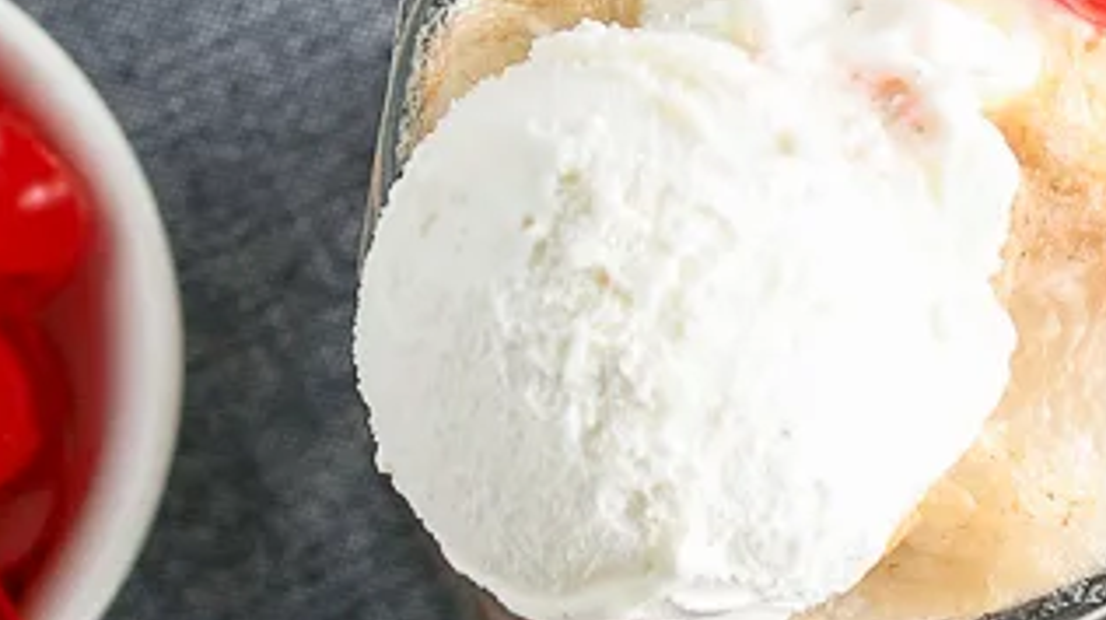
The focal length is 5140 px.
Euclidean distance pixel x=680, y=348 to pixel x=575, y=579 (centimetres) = 2.1
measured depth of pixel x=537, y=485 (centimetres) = 41.4
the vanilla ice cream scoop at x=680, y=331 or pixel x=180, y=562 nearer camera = vanilla ice cream scoop at x=680, y=331
